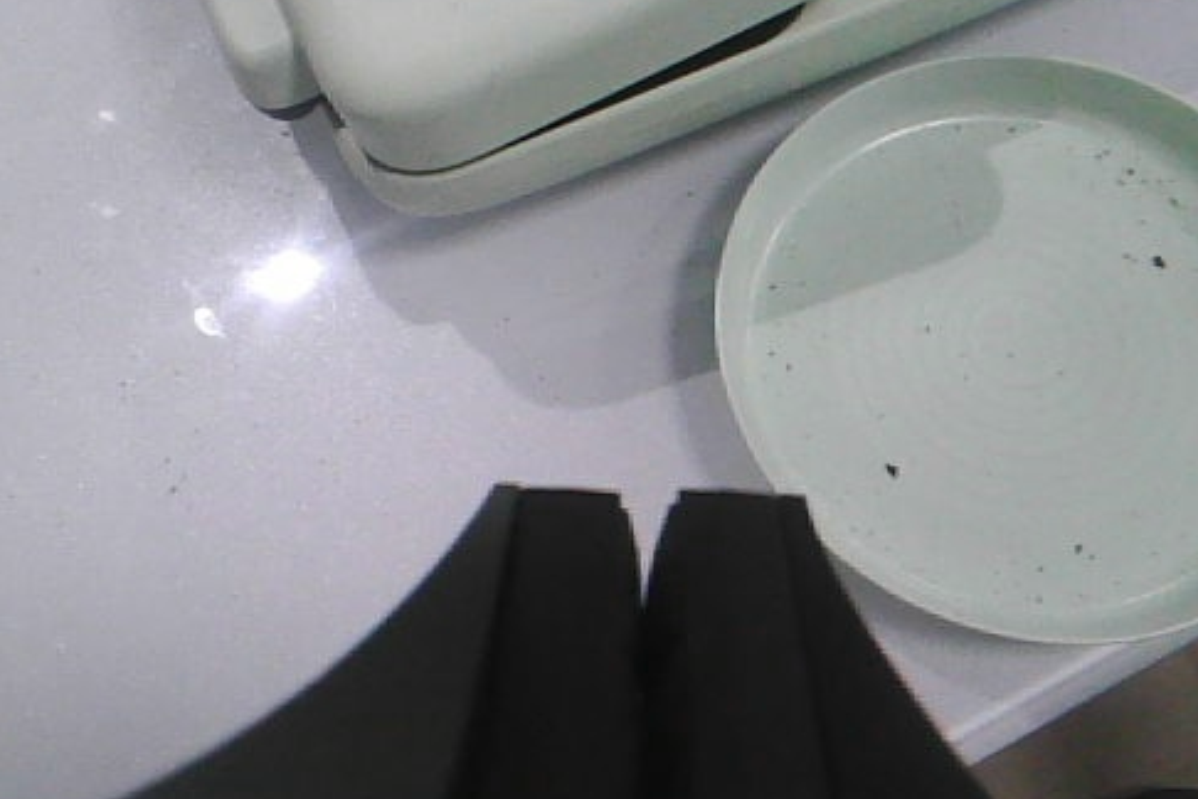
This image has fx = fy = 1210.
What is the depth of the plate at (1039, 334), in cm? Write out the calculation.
Actual size ~ 18.1 cm
Edges: (1040, 60), (1040, 639)
Apparent size = 639 - 60 = 579 px
Distance from the camera = focal length * actual size / apparent size = 1210 * 18.1 / 579 = 37.8 cm
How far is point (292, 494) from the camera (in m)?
0.357
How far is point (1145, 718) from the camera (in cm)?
111.3
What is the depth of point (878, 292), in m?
0.376
